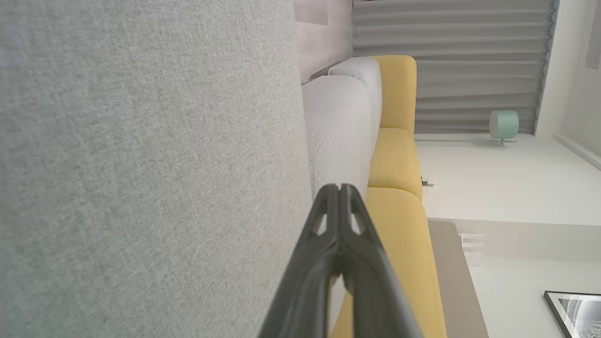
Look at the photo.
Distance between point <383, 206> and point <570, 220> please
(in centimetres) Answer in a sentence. The straight-line distance between point <383, 206> and point <570, 220> is 125 cm.
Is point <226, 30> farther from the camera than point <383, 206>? no
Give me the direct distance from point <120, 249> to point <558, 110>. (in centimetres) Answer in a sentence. Measured point to point, point <120, 249> and point <558, 110> are 415 cm apart.
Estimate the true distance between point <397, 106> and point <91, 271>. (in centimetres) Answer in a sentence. Between point <397, 106> and point <91, 271>, the distance is 281 cm.
